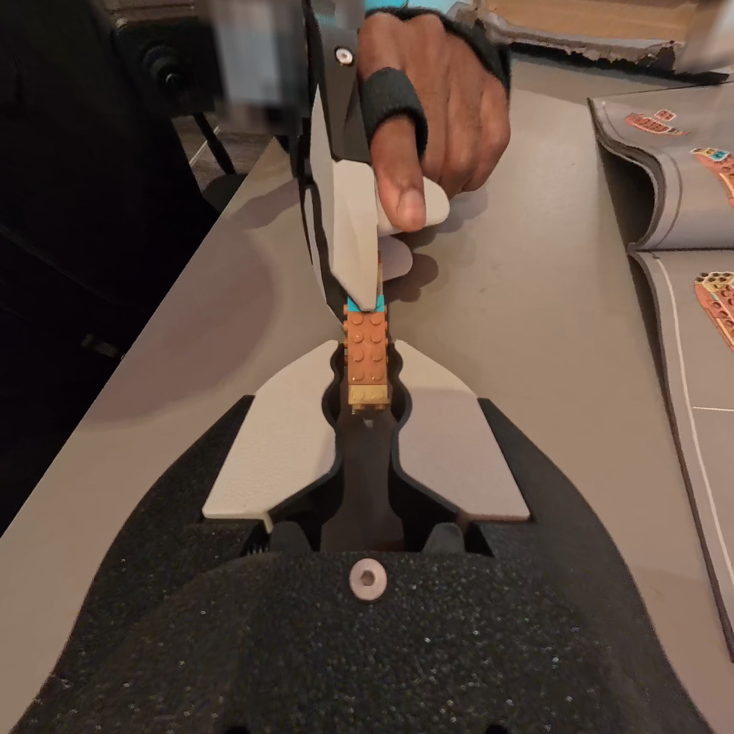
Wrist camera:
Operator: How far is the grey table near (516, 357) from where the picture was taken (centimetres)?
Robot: About 17.0 cm
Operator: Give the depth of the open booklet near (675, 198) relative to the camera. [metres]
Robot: About 0.154 m
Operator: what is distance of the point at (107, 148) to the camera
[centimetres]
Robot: About 19.6 cm
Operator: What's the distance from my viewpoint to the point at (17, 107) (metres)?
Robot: About 0.157 m
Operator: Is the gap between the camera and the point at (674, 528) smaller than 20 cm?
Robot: Yep
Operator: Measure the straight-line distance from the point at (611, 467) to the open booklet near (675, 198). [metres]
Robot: About 0.138 m
